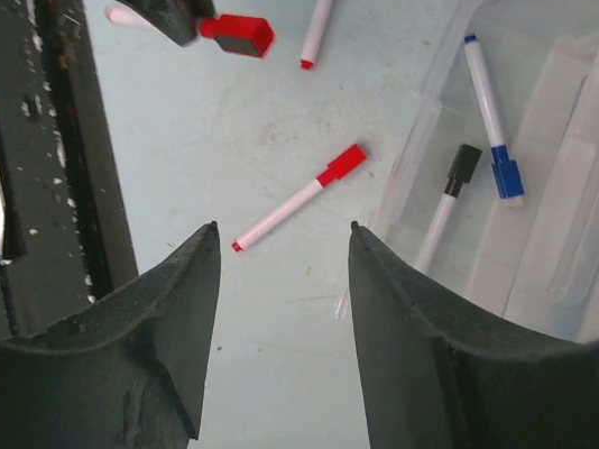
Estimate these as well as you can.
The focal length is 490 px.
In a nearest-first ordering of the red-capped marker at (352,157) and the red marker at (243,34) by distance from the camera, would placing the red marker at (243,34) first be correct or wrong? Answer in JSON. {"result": "correct"}
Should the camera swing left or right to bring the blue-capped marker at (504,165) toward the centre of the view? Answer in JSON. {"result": "right"}
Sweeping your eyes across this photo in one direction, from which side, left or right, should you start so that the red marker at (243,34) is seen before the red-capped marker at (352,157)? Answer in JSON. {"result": "left"}
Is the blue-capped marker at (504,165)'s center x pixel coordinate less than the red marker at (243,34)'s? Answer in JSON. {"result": "no"}
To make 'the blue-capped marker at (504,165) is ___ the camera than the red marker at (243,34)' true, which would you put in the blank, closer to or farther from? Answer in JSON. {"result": "farther from"}
